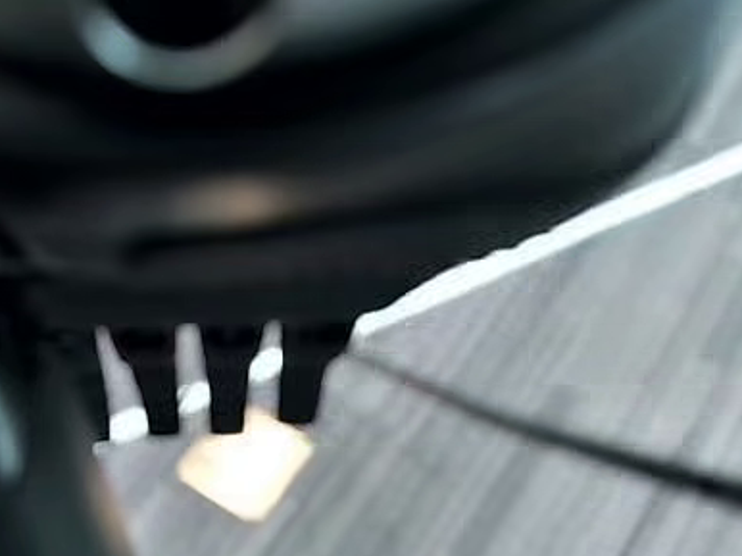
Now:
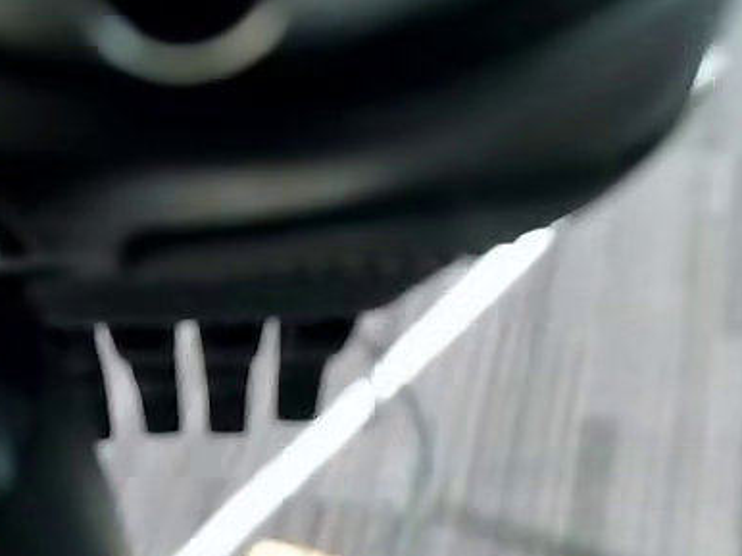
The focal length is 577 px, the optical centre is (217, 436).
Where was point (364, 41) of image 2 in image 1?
on the gripper
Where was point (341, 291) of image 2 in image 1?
on the gripper
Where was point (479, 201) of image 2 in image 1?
on the gripper
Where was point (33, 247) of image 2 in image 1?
on the gripper
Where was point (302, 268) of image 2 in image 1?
on the gripper
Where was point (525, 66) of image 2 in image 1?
on the gripper
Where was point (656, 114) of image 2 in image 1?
on the gripper
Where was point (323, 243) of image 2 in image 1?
on the gripper
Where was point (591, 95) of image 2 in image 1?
on the gripper
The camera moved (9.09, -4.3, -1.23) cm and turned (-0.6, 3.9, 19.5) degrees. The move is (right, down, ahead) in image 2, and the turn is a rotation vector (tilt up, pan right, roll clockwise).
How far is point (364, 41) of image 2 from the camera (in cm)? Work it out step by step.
Match in image 1: it moves with the camera, so can't triangulate
Depth ≈ 4.3 cm
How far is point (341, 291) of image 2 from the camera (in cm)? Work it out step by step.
Match in image 1: it moves with the camera, so can't triangulate
Depth ≈ 6.5 cm
